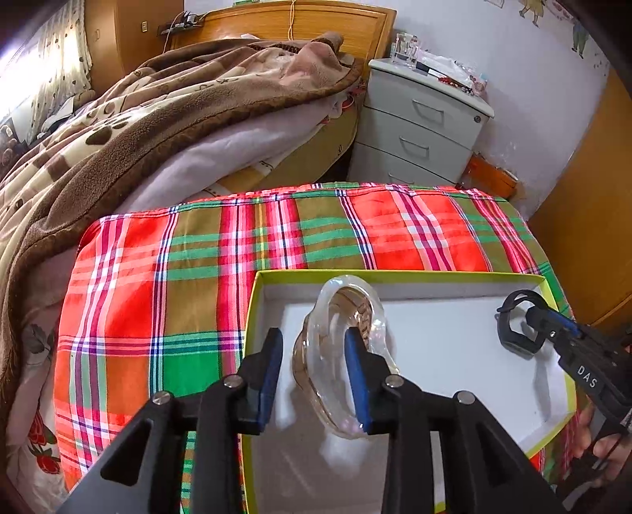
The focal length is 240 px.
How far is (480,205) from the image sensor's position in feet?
0.84

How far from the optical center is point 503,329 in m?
0.16

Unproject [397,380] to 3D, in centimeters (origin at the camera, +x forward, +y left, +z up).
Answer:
(7.7, -3.0, -3.8)

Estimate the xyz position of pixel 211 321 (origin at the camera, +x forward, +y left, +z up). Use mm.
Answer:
(151, 68, -33)

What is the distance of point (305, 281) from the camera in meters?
0.15

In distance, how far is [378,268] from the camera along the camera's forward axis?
0.18 m

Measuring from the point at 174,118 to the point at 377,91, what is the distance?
59.1 centimetres

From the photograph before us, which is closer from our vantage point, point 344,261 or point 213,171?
point 344,261

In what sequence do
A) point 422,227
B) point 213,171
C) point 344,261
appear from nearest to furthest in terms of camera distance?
point 344,261
point 422,227
point 213,171

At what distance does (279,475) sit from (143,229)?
0.720 ft

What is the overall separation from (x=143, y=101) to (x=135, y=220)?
0.69 m

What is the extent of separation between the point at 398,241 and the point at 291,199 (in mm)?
102

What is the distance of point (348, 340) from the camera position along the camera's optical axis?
110 millimetres

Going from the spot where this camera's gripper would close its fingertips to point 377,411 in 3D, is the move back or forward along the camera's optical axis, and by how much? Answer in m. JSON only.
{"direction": "back", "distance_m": 0.063}

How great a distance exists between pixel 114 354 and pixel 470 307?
0.929ft

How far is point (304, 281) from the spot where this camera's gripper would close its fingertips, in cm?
3.6

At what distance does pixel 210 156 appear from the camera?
327 mm

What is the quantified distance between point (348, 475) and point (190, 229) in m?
0.21

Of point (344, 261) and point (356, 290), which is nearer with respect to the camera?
point (356, 290)

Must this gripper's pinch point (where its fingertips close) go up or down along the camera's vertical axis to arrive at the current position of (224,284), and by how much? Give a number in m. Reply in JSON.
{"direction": "up", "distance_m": 0.026}

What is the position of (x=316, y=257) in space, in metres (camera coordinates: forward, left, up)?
(0.180, -0.003, 0.010)

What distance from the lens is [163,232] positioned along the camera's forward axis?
0.18 meters

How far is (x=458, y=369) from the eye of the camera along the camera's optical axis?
0.14 metres

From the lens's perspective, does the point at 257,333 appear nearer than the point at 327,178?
Yes

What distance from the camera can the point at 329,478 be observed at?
0.341 feet

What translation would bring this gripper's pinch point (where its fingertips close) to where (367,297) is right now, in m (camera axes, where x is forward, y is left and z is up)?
(0.005, -0.031, 0.021)

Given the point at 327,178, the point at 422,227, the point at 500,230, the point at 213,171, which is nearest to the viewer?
the point at 422,227
